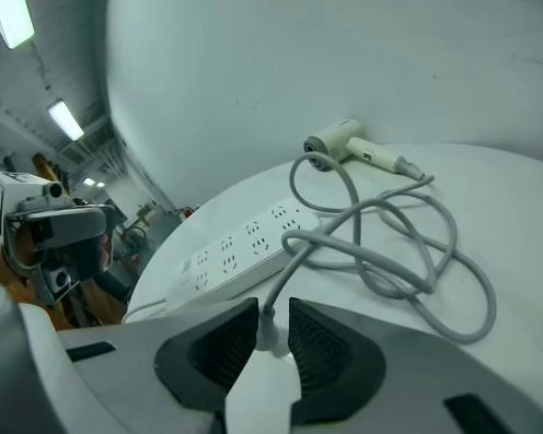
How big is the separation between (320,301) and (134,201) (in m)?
5.093

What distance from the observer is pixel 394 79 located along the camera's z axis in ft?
0.677

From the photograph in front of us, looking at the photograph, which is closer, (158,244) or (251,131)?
(251,131)

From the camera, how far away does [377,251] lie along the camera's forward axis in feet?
0.516

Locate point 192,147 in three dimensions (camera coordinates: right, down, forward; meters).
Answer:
(-0.455, -0.399, 0.850)

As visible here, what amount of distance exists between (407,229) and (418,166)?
14.7 cm

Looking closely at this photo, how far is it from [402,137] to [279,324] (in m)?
0.401

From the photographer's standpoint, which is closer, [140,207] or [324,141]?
[324,141]

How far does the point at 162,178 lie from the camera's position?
184.7 centimetres

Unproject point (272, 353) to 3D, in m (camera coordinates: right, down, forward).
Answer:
(0.000, 0.126, 0.127)

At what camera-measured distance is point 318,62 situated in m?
0.264

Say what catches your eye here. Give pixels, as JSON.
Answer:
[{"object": "white plug", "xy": [268, 335]}]

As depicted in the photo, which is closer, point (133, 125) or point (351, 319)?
point (351, 319)

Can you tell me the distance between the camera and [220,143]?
2.212ft

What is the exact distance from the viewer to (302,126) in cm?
40.0

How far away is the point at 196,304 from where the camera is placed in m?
0.174

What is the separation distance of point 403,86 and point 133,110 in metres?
1.882

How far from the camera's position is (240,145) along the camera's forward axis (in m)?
0.607
